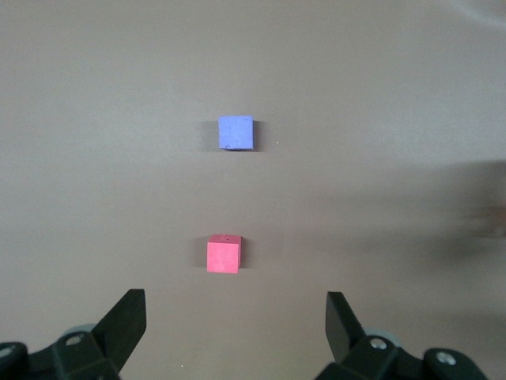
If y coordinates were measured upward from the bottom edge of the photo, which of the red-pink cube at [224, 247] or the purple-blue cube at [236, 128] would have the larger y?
The purple-blue cube.
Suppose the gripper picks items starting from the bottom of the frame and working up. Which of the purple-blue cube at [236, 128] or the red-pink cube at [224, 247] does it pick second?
The purple-blue cube.
